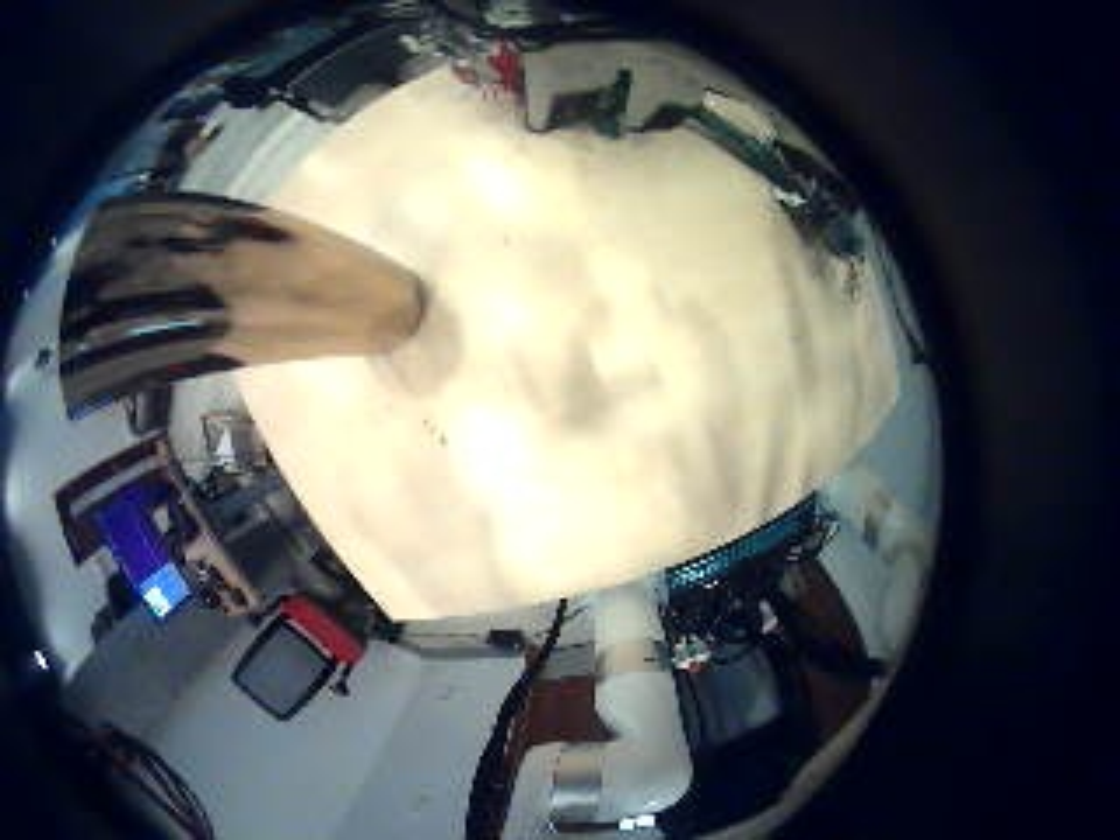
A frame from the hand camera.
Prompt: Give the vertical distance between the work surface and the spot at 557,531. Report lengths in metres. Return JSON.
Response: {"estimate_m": 0.000}

